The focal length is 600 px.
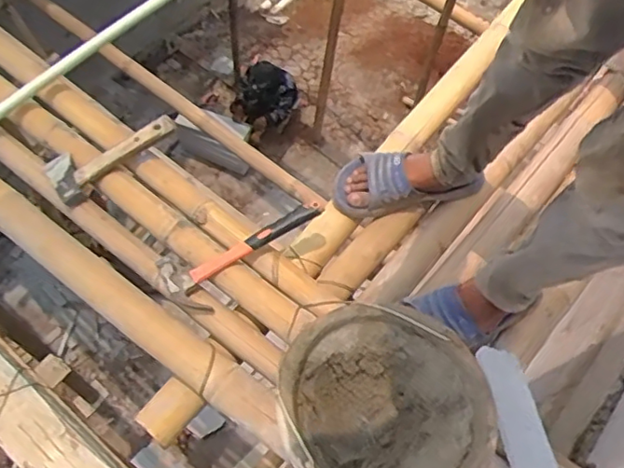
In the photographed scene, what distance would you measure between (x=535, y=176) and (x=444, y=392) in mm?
600

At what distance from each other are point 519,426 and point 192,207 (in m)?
0.622

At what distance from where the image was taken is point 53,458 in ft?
3.227

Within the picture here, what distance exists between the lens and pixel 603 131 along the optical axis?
0.611 meters

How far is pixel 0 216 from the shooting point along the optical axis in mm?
966

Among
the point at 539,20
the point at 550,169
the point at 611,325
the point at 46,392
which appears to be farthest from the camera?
the point at 611,325

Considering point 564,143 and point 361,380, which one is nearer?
point 361,380

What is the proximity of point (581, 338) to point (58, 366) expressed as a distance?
128.6 cm

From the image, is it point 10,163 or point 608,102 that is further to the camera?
point 608,102

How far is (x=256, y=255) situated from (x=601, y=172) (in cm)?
55.1

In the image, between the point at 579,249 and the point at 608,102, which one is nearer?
the point at 579,249

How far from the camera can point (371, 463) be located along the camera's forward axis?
0.741m

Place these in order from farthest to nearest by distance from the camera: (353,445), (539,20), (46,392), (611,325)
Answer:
1. (611,325)
2. (46,392)
3. (353,445)
4. (539,20)

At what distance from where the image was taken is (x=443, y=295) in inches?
37.90

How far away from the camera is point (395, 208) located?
3.639 feet

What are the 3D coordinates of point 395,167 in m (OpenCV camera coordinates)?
(0.151, -0.121, 1.085)

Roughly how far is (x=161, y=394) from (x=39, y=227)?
0.339m

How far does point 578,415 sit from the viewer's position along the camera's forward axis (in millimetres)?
1205

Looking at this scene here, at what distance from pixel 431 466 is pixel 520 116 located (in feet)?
1.631

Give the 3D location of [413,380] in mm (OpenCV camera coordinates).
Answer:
(126, 182, 755)

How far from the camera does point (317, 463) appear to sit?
703mm

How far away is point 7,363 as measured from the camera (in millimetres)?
1031

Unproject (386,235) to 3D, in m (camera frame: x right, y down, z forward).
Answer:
(0.137, 0.002, 1.112)
